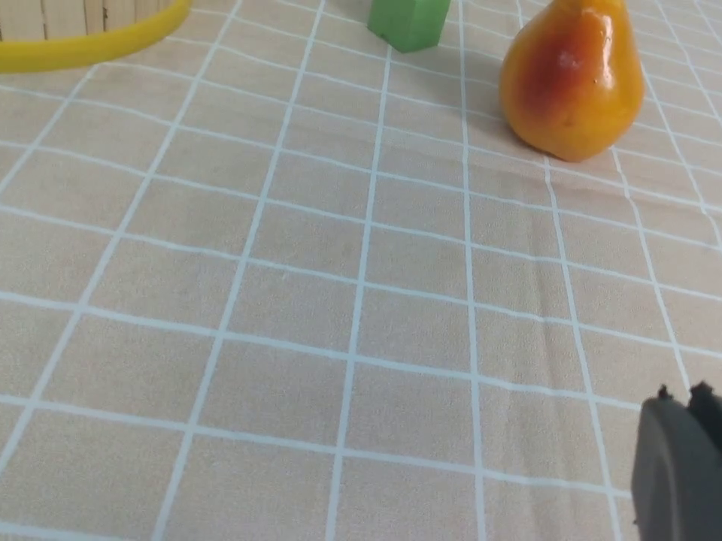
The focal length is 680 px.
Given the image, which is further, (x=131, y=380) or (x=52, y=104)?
(x=52, y=104)

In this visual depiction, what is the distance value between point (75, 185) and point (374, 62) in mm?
196

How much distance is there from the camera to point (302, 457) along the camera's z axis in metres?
0.224

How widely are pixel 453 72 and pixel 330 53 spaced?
7.7 cm

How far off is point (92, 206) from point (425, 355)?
14.8 cm

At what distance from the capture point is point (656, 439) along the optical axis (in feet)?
0.339

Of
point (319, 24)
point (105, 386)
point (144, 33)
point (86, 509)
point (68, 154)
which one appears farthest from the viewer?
point (319, 24)

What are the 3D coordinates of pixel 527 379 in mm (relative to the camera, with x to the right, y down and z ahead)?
(65, 43, 264)

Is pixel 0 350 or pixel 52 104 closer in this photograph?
pixel 0 350

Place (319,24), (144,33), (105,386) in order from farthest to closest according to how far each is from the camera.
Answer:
(319,24) → (144,33) → (105,386)

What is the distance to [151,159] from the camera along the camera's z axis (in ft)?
1.029

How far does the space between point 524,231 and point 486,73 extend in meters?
0.148

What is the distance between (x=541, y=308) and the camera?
0.960 feet

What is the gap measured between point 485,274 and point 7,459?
0.632ft

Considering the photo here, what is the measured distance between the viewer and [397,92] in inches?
15.55

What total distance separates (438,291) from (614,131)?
0.147 meters

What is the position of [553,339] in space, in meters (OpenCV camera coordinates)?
(0.081, 0.029, 0.281)

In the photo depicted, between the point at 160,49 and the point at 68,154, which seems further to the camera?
the point at 160,49

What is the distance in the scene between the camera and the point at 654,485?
9.6 cm

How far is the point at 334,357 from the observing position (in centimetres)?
25.5

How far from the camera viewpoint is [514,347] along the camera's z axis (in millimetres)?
275

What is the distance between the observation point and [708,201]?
1.241 feet

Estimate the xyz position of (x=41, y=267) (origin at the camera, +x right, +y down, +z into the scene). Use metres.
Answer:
(-0.117, -0.001, 0.260)
